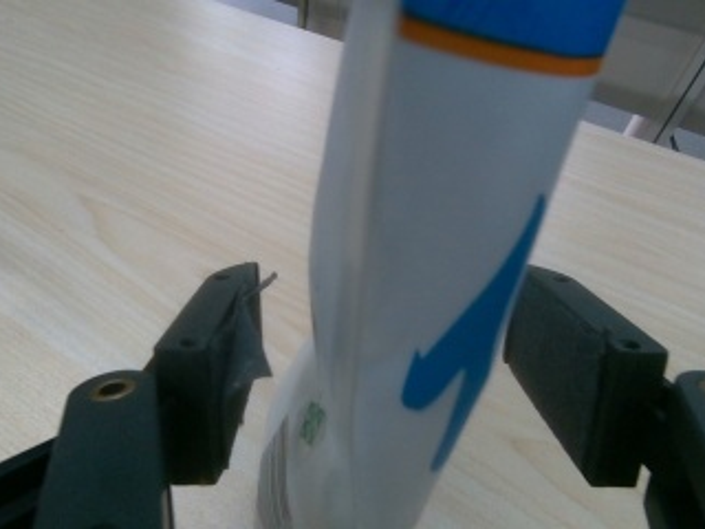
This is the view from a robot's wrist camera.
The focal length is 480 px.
Depth reading at the spot at <49, 397>? Answer: approx. 6.3 inches
How much is the distance from the spot at <157, 307> to the spot at <205, 459>? Answer: approx. 5.5 inches
The spot at <637, 437>: less than 2 inches from camera? (yes/no) Answer: no
Along the viewing direction, how far away is the spot at <205, 459>? Answer: approx. 2.8 inches
